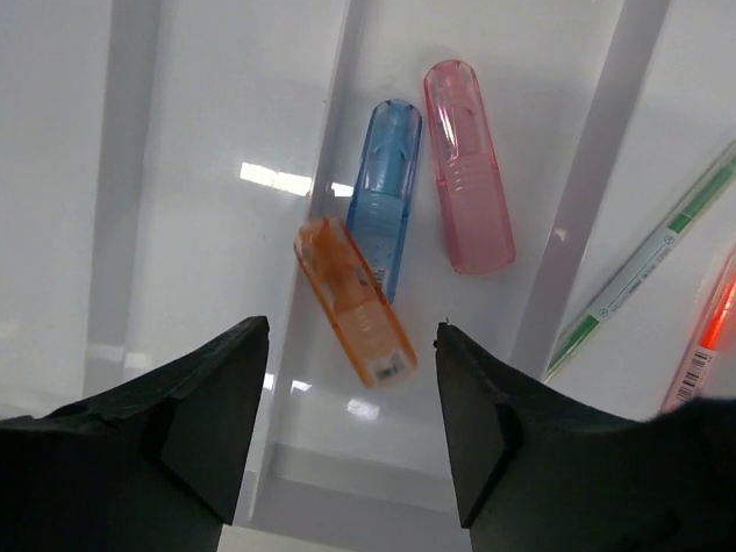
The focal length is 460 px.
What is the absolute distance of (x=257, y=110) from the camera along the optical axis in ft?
0.626

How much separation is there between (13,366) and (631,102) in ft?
1.011

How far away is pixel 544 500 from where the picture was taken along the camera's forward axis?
0.059 meters

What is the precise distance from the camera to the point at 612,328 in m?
0.207

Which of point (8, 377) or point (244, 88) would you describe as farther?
point (8, 377)

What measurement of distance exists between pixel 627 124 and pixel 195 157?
182 millimetres

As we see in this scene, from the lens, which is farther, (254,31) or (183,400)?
(254,31)

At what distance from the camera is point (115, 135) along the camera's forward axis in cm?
19.5

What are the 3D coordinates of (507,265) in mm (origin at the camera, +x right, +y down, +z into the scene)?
(61, -5, 199)

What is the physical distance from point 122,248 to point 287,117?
0.315ft

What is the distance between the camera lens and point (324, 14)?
0.595 feet

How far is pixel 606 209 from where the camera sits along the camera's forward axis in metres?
0.195

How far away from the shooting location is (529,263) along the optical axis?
0.658 feet

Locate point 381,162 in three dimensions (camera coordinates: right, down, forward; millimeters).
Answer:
(6, -46, 186)

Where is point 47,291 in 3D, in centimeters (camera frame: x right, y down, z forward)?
(-15.2, 0.7, 21.3)

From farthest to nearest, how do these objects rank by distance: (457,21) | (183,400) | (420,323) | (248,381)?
(420,323) → (457,21) → (248,381) → (183,400)

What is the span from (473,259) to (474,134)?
0.169ft

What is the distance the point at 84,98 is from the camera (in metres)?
0.192

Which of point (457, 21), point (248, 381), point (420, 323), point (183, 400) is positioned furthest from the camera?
point (420, 323)

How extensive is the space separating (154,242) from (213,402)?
0.132 m

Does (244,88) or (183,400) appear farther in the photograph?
(244,88)

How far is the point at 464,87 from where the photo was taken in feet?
0.594
